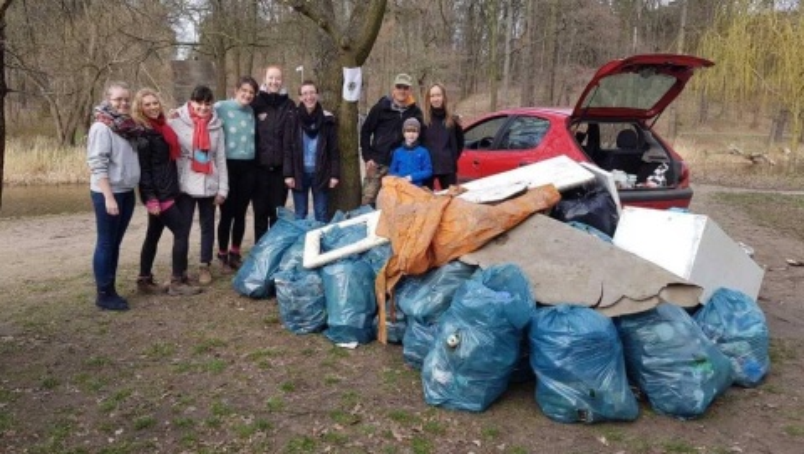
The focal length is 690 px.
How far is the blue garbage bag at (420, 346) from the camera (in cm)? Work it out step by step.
Endpoints: (421, 322), (413, 367)
Physical size ≈ 26.9 cm
Size in pixels = √((421 - 413)² + (367 - 322)²) = 46 px
Depth = focal length · physical size / size in pixels = 690 · 26.9 / 46 = 403.5 cm
